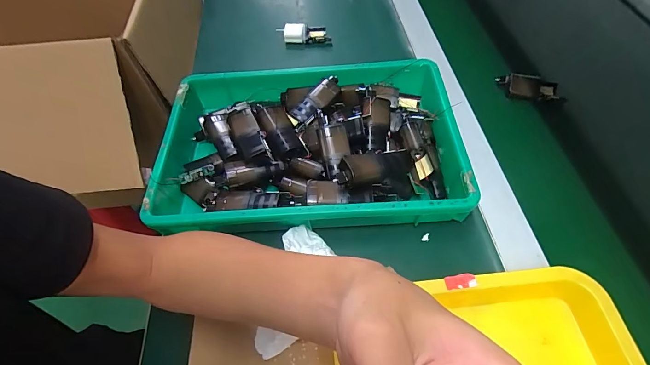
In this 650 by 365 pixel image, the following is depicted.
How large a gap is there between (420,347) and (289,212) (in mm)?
241

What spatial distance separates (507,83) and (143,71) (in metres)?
0.547

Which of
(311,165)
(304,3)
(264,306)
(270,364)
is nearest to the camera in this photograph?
(264,306)

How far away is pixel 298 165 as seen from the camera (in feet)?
1.389

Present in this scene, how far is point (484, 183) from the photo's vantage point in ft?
1.453

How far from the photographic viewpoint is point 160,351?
334 mm

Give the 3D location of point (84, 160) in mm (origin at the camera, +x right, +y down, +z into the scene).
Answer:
(-347, -32, 484)

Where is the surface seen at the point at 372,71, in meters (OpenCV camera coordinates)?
(0.070, -0.163, 0.491)

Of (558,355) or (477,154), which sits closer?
(558,355)

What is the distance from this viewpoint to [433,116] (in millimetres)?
451

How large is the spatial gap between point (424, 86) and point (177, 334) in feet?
1.422

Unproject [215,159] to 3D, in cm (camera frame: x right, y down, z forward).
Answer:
(-14.4, -3.0, 43.9)

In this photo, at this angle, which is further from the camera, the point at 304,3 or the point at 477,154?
the point at 304,3

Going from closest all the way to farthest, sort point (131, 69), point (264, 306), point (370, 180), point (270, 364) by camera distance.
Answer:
point (264, 306)
point (270, 364)
point (370, 180)
point (131, 69)

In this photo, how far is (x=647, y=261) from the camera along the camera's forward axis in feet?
2.464

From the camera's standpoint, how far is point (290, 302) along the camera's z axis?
211mm

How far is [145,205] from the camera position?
375 millimetres

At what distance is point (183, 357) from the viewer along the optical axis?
33.3cm

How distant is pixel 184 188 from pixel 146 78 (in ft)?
0.577

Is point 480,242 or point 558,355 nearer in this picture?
point 558,355

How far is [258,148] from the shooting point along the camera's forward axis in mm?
413

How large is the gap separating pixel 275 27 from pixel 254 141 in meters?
0.344

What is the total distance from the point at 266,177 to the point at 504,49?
125.8 cm
